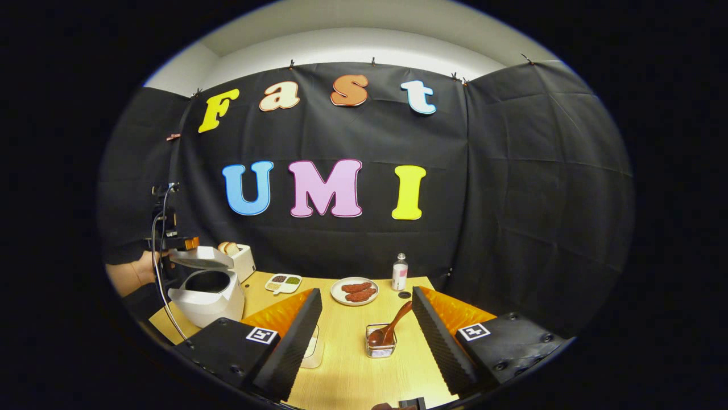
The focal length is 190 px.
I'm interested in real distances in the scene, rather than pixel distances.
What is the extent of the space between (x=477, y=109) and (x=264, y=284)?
1598 mm

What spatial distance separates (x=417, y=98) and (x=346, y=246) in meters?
1.011

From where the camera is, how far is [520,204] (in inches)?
24.22

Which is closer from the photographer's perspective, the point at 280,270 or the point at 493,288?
the point at 493,288

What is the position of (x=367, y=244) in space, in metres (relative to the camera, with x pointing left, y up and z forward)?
(-0.009, -0.207, 0.929)

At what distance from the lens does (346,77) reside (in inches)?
30.43

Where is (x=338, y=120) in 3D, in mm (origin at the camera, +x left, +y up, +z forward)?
(135, 510, 818)

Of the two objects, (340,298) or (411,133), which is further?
(411,133)

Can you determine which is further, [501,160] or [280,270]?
[280,270]

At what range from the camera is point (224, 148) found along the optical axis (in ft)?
2.454

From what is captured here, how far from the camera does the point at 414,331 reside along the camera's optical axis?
45.1cm

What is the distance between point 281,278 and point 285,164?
2.125 feet

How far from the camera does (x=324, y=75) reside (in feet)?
2.477

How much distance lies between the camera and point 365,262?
0.944m

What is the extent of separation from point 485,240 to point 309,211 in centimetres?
93.3

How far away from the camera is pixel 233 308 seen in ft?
1.252

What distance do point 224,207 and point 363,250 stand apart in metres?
0.845

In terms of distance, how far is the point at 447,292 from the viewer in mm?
981

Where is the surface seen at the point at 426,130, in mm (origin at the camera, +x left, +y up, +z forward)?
(-328, 479, 859)

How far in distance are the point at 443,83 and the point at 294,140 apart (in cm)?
99.7

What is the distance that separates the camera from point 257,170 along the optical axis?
81.7cm
